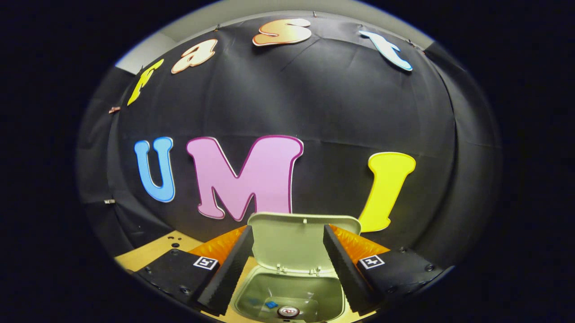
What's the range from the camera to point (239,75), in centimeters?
30.5 centimeters

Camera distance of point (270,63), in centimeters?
28.9 centimeters

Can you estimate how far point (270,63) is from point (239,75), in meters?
0.090 meters

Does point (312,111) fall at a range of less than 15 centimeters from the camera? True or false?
false

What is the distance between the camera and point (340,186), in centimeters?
33.7 centimeters

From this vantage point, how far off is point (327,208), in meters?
0.357 meters

